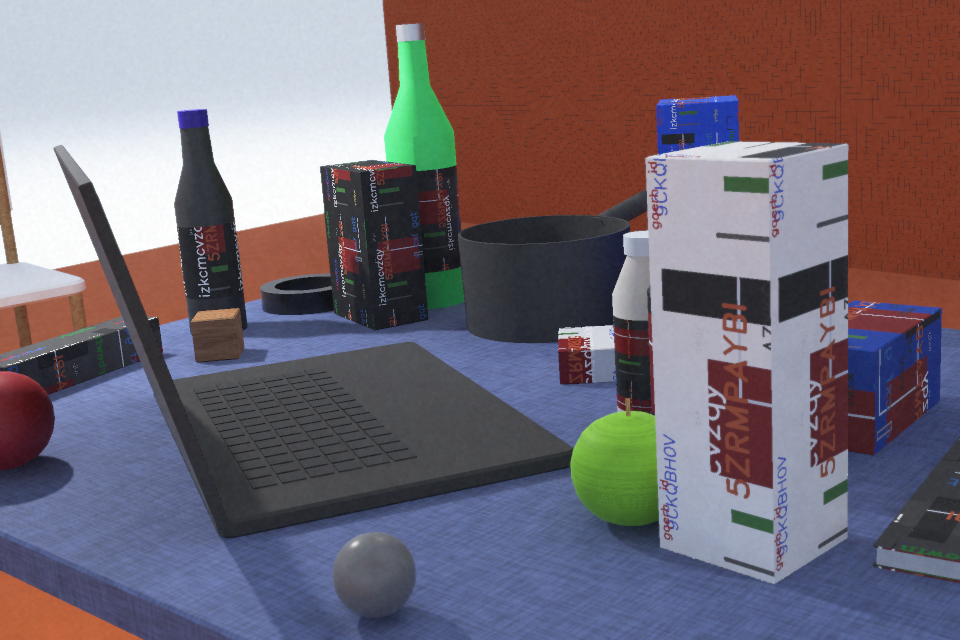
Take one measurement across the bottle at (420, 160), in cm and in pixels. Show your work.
True span ~ 30.1 cm
Opposite edges: (410, 24), (432, 308)
Span in the image = sqrt((432 - 410)**2 + (308 - 24)**2) = 285 px
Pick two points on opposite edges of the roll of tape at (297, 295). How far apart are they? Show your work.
True span ~ 8.2 cm
Opposite edges: (261, 299), (331, 292)
Span in the image = sqrt((331 - 261)**2 + (299 - 292)**2) = 70 px
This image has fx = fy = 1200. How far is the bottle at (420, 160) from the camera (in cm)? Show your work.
Depth = focal length * true span / span in the image = 1200 * 30.1 / 285 = 126.7 cm
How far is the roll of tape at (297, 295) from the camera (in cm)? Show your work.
Depth = focal length * true span / span in the image = 1200 * 8.2 / 70 = 140.6 cm
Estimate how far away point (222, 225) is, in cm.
122.7
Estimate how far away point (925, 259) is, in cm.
409.9
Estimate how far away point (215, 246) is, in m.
1.23
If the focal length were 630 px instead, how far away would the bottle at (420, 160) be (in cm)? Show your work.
Depth = focal length * true span / span in the image = 630 * 30.1 / 285 = 66.5 cm
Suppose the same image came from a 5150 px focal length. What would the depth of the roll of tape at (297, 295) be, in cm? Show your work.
Depth = focal length * true span / span in the image = 5150 * 8.2 / 70 = 603.3 cm
